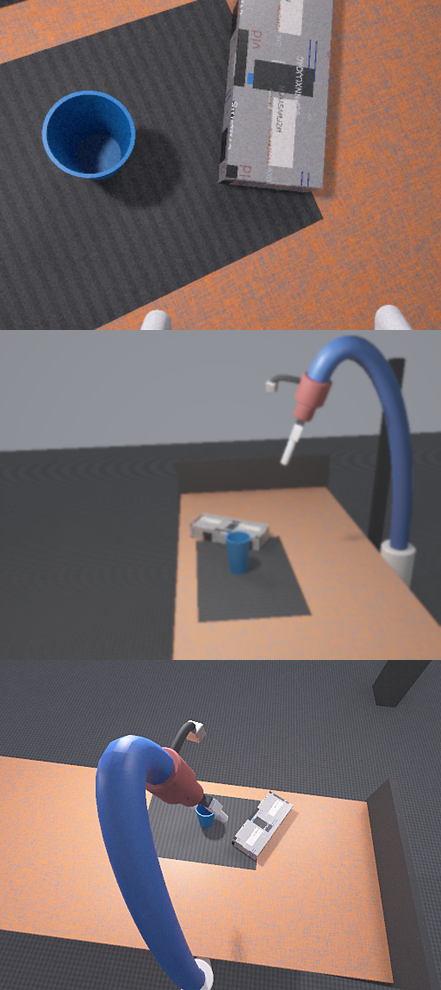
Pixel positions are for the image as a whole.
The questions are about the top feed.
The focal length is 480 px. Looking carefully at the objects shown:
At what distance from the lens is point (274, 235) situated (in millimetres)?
486

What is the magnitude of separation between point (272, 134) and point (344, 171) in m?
0.11

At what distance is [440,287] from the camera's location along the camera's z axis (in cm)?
51.0

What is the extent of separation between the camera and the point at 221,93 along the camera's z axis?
1.632ft

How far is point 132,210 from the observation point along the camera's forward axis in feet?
1.53

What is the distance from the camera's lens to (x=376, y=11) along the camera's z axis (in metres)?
0.54

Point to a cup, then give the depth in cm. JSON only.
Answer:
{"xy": [88, 134], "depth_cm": 46.3}

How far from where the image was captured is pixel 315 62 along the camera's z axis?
47.3 cm

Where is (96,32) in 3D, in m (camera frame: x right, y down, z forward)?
(-0.122, -0.131, 0.484)

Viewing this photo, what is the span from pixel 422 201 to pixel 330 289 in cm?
14.3

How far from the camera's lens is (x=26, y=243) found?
0.45 meters

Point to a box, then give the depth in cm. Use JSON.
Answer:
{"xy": [278, 73], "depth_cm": 46.4}

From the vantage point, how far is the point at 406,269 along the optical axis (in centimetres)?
50.6

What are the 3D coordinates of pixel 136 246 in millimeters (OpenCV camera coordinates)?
(-80, 78, 461)
